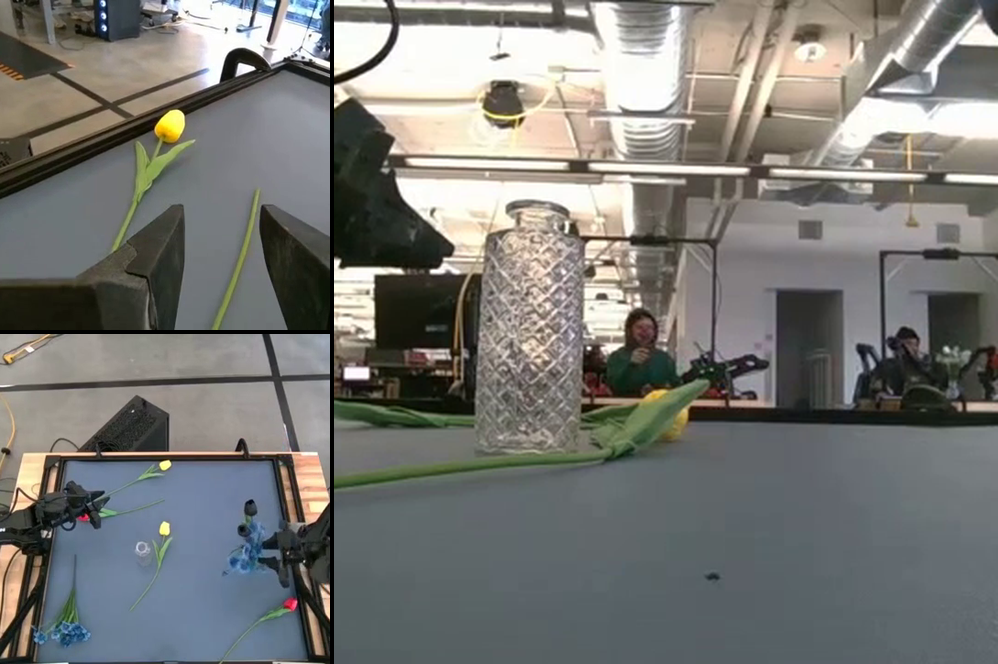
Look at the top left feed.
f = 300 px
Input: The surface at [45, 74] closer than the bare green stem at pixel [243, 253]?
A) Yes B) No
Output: B)
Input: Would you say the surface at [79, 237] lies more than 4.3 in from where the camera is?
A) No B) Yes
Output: B)
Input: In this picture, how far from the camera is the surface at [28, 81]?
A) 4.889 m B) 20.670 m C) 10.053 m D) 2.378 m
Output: D)
